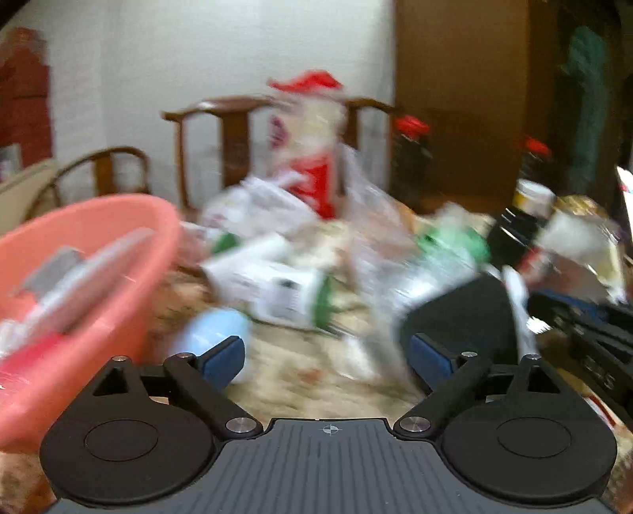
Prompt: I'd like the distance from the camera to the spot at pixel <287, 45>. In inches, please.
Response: Estimated at 39.2 in.

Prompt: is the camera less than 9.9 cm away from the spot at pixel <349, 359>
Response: no

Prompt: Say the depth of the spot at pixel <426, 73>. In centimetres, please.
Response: Estimated at 98.7 cm.

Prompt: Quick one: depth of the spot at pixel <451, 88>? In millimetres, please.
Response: Around 877 mm.

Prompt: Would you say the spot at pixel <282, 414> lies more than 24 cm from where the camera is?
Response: no

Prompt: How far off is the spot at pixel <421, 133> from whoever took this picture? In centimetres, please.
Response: Somewhere near 44.0 cm.

